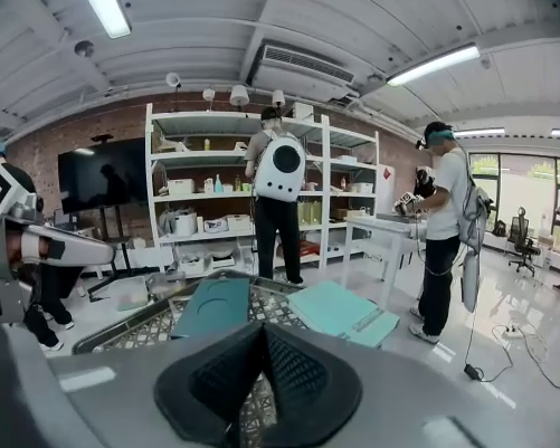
In the actual world, the white backpack at (277, 182) is how far from point (356, 267)? No need to be exact.
1.8 m.
Which would the camera see as farther away: point (189, 108) or the white backpack at (277, 182)?
Point (189, 108).
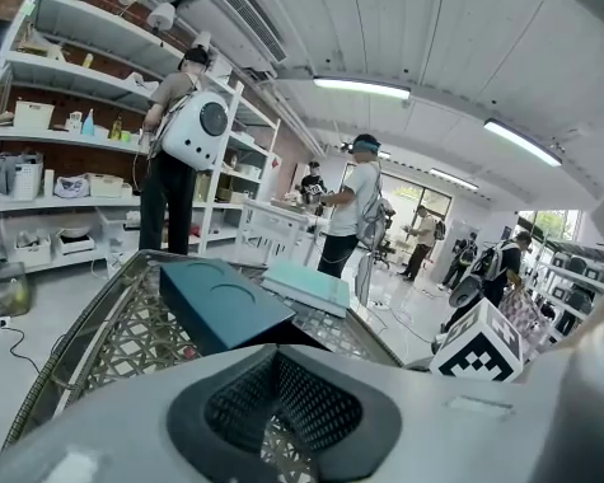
In the actual world, point (404, 286) is how far from the box at (225, 305)? No need to be exact.
3.9 m.
Which would the camera see as farther away: point (309, 273) or point (411, 154)?
Point (411, 154).
